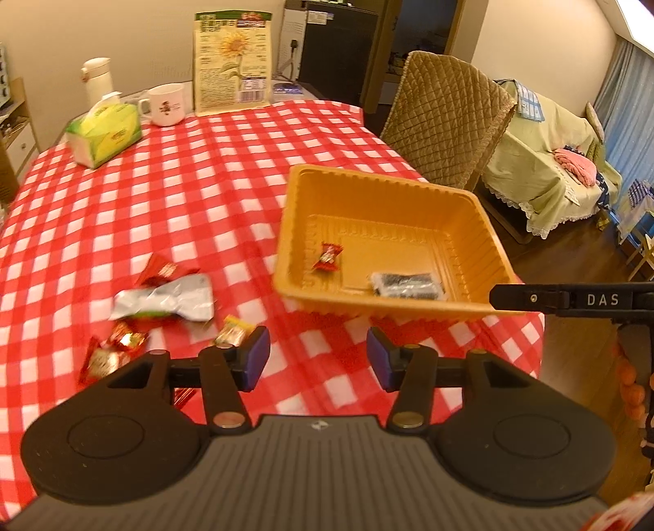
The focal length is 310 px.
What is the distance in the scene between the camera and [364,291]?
1.143 ft

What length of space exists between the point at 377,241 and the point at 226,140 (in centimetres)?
35.8

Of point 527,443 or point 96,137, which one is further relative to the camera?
point 96,137

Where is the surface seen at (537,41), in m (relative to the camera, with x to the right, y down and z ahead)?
(1.749, -1.740, 1.477)

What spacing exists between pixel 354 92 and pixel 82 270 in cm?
117.8

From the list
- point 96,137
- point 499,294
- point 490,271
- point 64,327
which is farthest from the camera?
point 96,137

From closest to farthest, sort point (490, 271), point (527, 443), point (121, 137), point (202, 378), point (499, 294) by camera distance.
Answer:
1. point (527, 443)
2. point (202, 378)
3. point (499, 294)
4. point (490, 271)
5. point (121, 137)

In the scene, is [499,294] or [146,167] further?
[146,167]

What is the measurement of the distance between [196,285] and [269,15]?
2.243 feet

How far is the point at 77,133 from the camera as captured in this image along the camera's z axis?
1.294 ft

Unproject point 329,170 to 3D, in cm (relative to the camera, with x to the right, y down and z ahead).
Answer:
(1.4, -11.7, 39.3)

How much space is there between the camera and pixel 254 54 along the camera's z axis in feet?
1.99

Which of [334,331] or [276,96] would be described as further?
[276,96]

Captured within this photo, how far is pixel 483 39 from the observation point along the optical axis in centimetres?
140.7

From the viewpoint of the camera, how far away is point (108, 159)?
46.2 cm

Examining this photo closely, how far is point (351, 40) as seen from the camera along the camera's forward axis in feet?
3.14

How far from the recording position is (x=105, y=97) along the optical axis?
1.370 feet

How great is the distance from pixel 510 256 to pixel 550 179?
55.7 cm

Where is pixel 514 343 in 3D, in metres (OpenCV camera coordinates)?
(0.251, 0.109, 0.322)

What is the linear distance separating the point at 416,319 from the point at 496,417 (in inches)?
11.12

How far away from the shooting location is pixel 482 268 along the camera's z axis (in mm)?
357

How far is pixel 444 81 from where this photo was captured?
81.8 cm

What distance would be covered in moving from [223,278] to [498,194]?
2.02 meters
